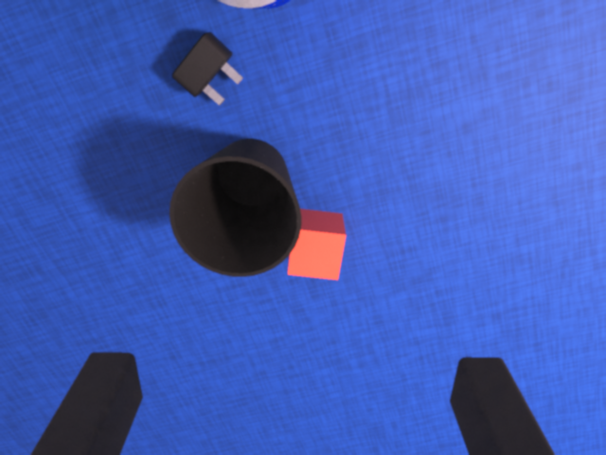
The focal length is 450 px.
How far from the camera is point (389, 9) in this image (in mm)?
336

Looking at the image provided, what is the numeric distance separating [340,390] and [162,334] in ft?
0.66

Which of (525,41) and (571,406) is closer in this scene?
(525,41)

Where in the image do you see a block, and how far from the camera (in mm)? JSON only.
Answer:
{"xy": [318, 245], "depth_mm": 373}

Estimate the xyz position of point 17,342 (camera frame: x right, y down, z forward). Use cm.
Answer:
(-29.8, 12.0, 47.5)

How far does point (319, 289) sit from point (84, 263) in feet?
0.74

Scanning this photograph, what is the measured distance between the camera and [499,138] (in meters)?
0.38

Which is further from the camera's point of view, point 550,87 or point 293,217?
point 550,87

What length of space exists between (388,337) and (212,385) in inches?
7.82

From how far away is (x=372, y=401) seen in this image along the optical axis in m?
0.51

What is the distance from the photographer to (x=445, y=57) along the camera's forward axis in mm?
350

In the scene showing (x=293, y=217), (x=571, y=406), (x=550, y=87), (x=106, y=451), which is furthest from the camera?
(x=571, y=406)

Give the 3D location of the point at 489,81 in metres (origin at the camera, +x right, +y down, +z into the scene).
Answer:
(0.146, -0.115, 0.357)

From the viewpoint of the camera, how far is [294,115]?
37.0 cm

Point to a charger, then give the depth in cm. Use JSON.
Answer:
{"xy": [205, 67], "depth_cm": 33.2}

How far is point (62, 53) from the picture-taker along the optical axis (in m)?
0.35

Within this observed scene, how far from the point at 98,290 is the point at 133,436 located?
203mm

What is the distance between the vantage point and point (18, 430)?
1.742ft

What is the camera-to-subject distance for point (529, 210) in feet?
1.33

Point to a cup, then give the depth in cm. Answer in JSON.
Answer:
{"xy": [237, 210], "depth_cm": 38.9}
